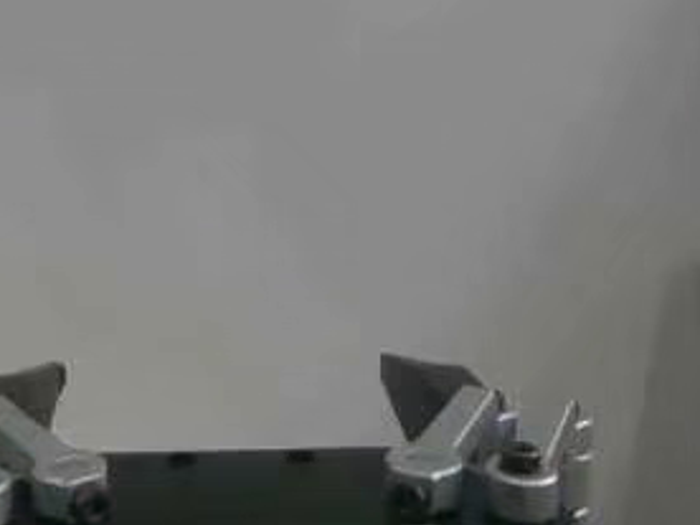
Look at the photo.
> I need to know: is the point at 19,211 over 90 cm from the camera?
nope
> Estimate the real-world distance between the point at 36,168 and the point at 153,272. Tell me briefly.
~11.8 cm
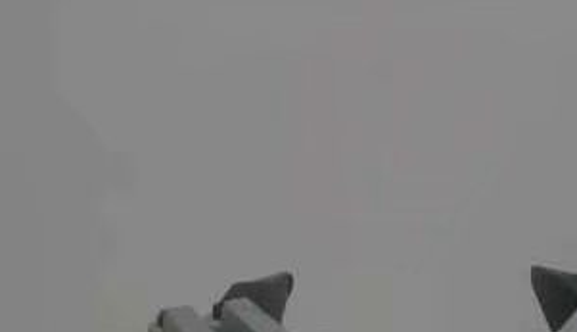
> I need to know: is the point at 48,208 over 200 cm from the camera?
nope
> Estimate the real-world distance between the point at 508,308 and the point at 215,6. Tell me briefly.
~40.8 cm
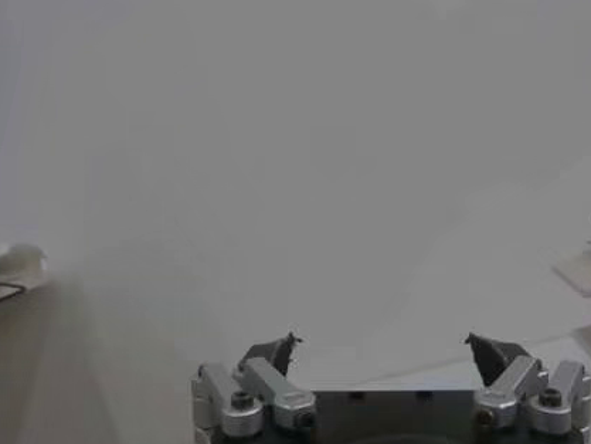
> I need to know: is the point at 14,163 over 150 cm from the camera?
nope
> Estimate the real-world distance between the point at 345,325 and the point at 177,82. Tell me briefly.
~40.1 cm
